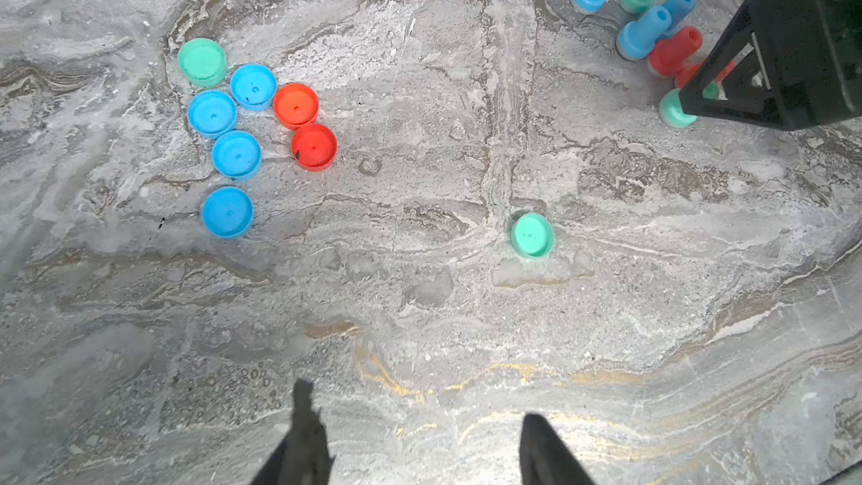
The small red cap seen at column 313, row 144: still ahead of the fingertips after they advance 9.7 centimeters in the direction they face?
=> Yes.
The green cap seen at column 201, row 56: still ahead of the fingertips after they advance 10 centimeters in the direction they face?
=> Yes.
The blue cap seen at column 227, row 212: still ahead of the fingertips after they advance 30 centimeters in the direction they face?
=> No.
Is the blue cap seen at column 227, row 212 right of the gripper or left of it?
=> Left.
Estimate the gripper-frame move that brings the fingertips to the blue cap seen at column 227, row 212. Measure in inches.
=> 4.2 inches left / 1.1 inches down / 5.7 inches forward.
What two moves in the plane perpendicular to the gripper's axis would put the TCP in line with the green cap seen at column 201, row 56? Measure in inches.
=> 5.2 inches left / 1.6 inches up.
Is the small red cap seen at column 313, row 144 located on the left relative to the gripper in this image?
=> Yes.
